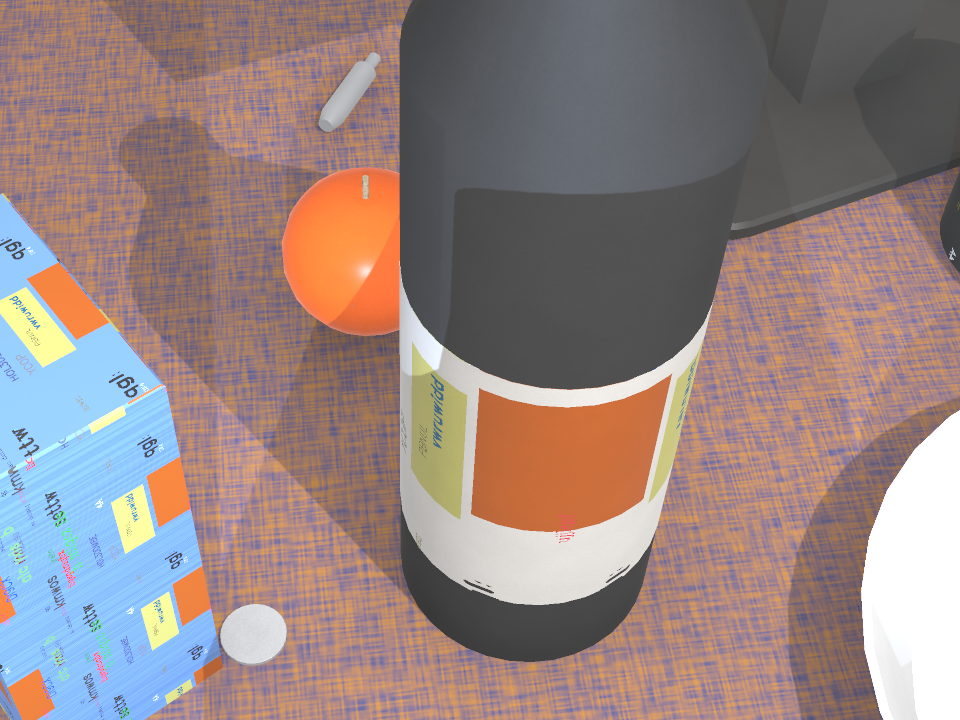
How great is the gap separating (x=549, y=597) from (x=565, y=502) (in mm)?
56

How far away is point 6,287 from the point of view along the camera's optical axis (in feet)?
1.33

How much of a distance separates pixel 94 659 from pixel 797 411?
0.926 feet

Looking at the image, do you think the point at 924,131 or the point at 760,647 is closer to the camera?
the point at 760,647

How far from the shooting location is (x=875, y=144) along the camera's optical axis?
669 millimetres

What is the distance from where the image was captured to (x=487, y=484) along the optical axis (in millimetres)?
440

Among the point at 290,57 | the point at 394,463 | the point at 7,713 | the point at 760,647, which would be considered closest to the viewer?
the point at 7,713

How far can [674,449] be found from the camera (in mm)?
465

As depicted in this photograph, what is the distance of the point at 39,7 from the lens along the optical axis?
2.357 feet

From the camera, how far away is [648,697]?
514 millimetres

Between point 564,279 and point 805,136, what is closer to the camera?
point 564,279

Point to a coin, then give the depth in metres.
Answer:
[253,634], 0.520 metres

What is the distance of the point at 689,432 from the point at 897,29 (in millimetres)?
222

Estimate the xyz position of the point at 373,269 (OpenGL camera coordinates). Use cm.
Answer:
(-3.9, 3.3, -56.0)

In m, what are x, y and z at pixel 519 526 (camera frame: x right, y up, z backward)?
(0.012, -0.049, -0.452)

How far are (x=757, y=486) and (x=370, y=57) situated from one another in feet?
0.89

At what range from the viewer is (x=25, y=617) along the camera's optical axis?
1.365 feet

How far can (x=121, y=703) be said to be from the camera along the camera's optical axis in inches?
19.02
